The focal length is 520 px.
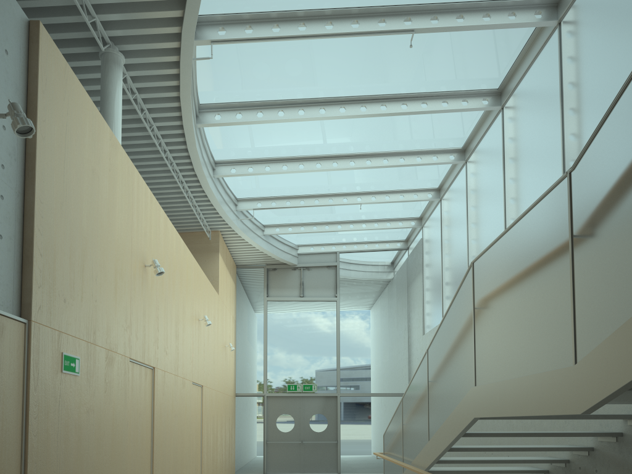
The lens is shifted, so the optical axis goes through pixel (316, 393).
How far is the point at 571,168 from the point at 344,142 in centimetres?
697

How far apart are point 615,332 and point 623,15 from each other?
4.36 meters

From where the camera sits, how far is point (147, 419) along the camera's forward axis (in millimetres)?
6144

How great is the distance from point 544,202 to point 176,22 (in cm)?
440

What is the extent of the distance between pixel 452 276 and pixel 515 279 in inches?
284

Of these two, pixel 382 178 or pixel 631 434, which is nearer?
pixel 631 434

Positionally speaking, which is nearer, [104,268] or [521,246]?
[521,246]

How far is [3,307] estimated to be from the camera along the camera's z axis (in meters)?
3.26

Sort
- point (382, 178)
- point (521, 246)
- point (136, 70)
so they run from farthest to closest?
point (382, 178), point (136, 70), point (521, 246)

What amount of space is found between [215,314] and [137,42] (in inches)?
225

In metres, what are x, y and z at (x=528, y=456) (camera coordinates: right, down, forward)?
(2.74, 0.80, 6.75)

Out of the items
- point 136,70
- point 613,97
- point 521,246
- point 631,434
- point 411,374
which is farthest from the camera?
point 411,374

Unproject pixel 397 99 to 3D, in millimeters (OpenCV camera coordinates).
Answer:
(1190, -4292, 7631)

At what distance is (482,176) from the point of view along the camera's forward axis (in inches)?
337

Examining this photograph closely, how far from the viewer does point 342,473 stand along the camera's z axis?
1413cm

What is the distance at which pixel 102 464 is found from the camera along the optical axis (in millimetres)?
4677

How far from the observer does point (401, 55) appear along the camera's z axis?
6.70m

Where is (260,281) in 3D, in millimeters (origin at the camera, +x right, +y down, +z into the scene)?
(-1512, -3072, 14355)

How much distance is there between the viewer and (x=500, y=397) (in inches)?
141

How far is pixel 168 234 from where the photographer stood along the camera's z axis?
703 cm

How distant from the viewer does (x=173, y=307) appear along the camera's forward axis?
24.0ft

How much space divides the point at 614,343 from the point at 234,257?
1215 cm
